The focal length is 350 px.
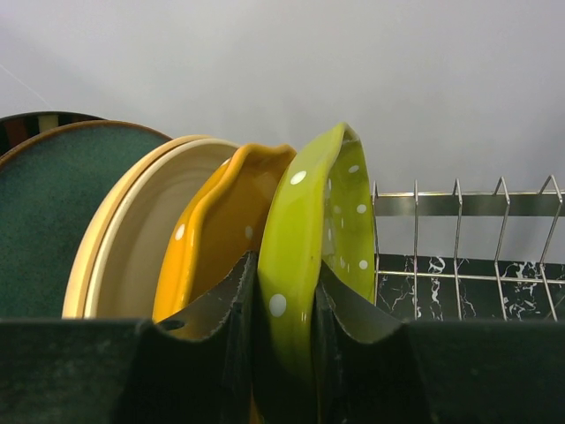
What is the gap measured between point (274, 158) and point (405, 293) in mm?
500

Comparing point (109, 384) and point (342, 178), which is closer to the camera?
point (109, 384)

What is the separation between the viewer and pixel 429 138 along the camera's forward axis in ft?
1.425

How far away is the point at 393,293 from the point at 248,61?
0.448 metres

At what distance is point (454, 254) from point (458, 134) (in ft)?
0.912

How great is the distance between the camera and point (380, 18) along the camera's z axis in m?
0.336

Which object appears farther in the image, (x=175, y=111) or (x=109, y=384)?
(x=175, y=111)

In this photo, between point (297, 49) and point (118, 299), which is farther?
point (297, 49)

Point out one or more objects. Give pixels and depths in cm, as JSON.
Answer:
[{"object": "green plate", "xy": [313, 230], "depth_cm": 11.2}]

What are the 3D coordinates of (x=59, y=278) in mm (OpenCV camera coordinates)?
(-127, 35, 192)

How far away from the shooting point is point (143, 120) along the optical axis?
52.4 cm

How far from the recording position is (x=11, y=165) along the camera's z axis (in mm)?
163

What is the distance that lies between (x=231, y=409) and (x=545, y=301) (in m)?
0.631

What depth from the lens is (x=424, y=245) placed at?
62.1 centimetres

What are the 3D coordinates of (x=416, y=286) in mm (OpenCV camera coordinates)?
(227, 123, 599)

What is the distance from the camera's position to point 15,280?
0.553 ft

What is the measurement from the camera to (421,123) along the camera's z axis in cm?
42.0

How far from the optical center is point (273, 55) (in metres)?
0.392
